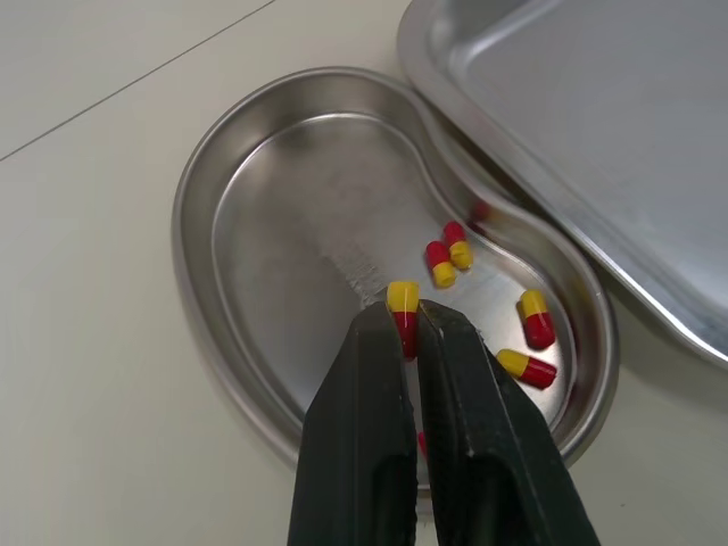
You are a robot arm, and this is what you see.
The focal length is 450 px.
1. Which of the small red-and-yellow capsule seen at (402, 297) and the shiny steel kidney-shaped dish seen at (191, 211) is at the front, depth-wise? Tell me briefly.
Closer: the small red-and-yellow capsule
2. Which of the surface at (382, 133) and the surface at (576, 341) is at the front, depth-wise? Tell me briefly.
Closer: the surface at (576, 341)
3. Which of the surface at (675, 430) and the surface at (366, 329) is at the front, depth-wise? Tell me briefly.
Closer: the surface at (366, 329)
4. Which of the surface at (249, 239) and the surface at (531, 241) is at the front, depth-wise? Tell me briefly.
Closer: the surface at (531, 241)
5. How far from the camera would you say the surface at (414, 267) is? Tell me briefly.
Approximately 170 mm.
